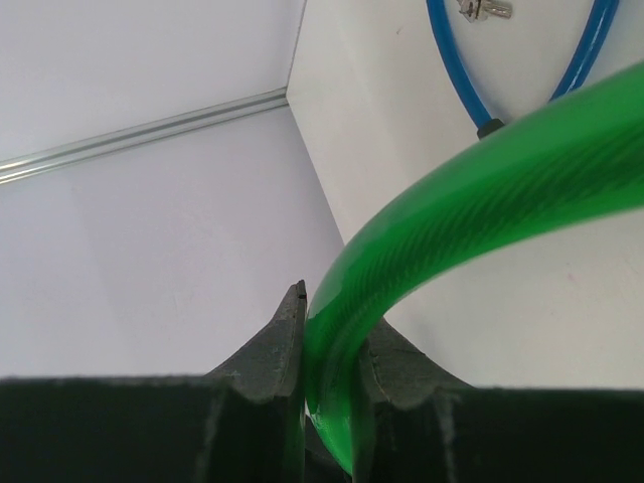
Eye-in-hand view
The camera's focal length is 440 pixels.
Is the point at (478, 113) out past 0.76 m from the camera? no
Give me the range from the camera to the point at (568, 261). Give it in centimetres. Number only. 31.2
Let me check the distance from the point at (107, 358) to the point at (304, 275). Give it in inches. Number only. 15.4
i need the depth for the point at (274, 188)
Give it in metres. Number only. 0.891
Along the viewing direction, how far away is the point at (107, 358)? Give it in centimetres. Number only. 78.7
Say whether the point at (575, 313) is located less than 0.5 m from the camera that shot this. yes
